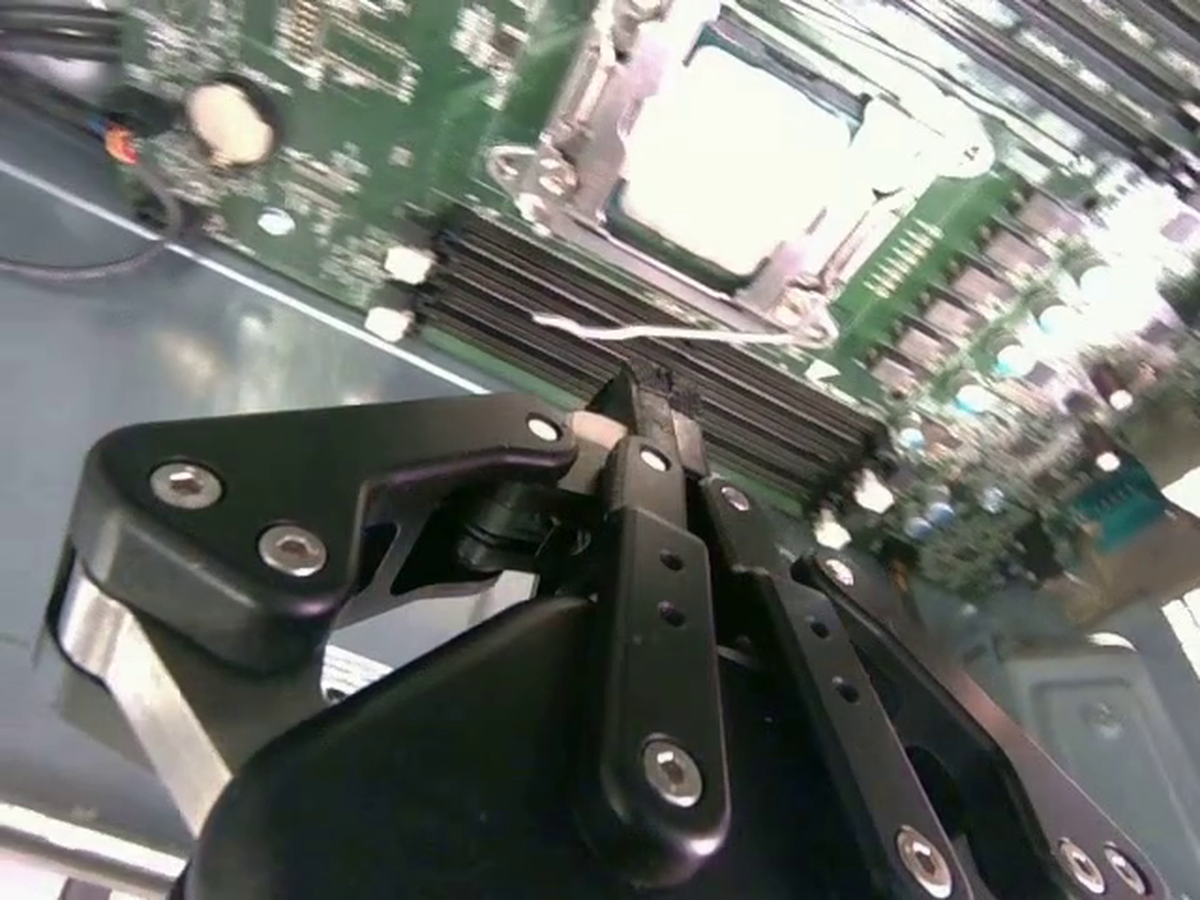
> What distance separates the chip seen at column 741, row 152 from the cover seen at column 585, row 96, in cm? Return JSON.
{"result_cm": 3.8}
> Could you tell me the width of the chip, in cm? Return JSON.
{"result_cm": 4.7}
